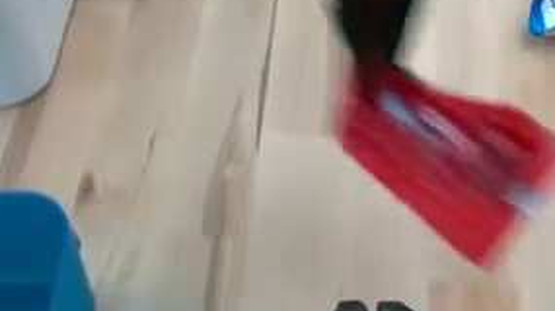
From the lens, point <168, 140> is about 33.9 centimeters away.
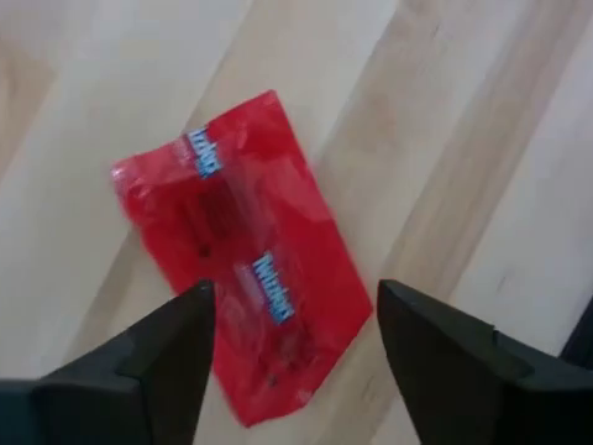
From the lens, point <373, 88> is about 15.0 centimeters away.
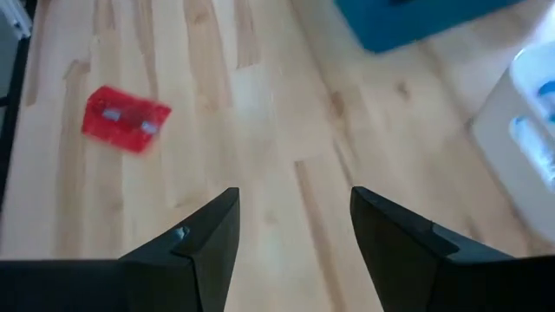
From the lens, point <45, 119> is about 34.4 centimeters away.
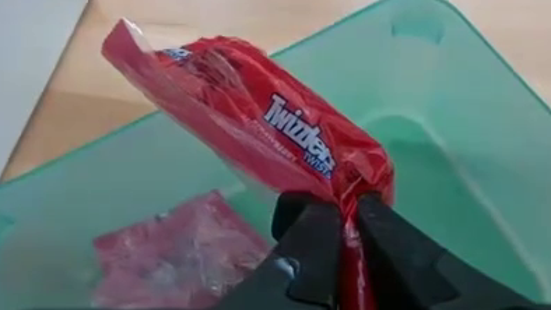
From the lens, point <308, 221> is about 8.8 centimeters away.
